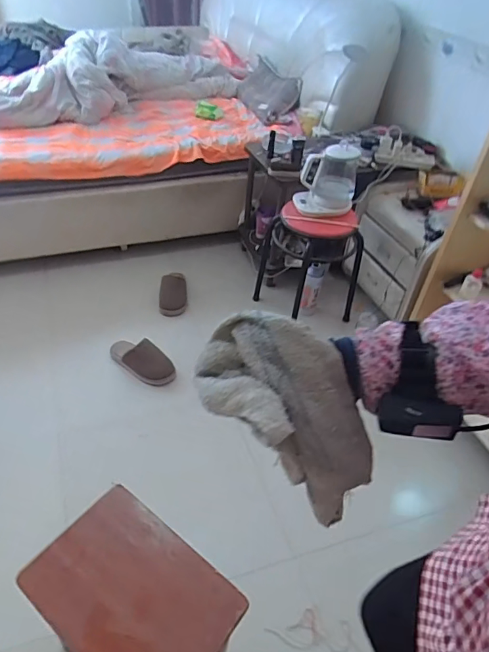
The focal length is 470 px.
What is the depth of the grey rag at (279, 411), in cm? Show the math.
Endpoints: (218, 325), (370, 480)
Physical size ≈ 22.5 cm
Apparent size = √((370 − 218)² + (480 − 325)²) = 217 px
Distance from the camera = focal length × physical size ÷ apparent size = 470 × 22.5 ÷ 217 = 48.7 cm
